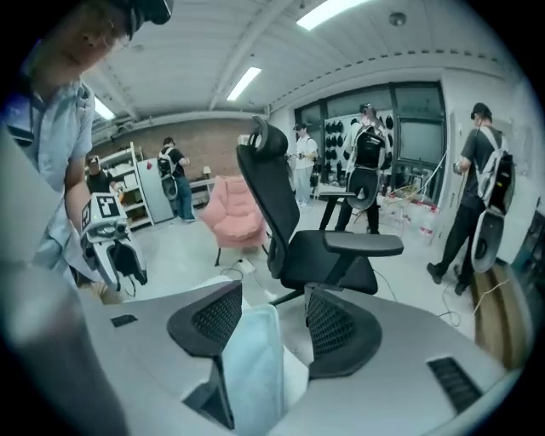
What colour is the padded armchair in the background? Pink
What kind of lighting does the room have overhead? Bright white strip lights
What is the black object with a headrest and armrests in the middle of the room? An office chair
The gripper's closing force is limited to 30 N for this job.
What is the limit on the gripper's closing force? 30 N
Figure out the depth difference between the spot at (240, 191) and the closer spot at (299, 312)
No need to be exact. 69 cm
